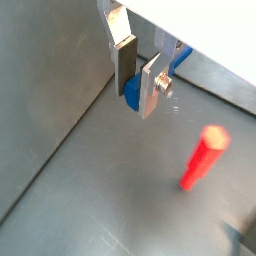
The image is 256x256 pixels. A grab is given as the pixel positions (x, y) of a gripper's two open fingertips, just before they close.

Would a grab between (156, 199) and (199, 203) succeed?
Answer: No

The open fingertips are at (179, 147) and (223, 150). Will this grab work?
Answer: Yes

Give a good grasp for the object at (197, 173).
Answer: [[187, 140], [220, 173]]

